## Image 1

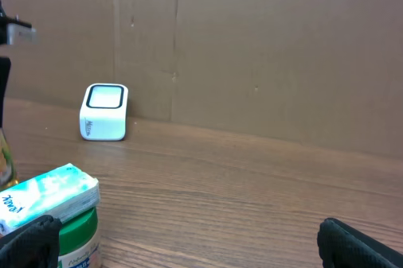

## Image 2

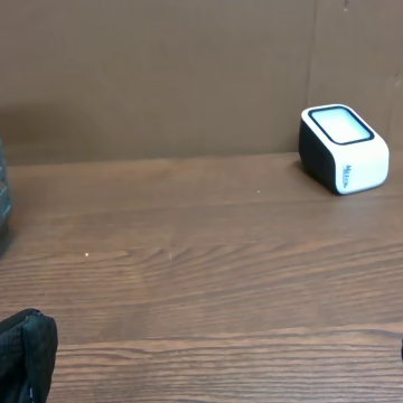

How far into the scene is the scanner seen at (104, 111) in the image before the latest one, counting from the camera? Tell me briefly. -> 51.7 cm or so.
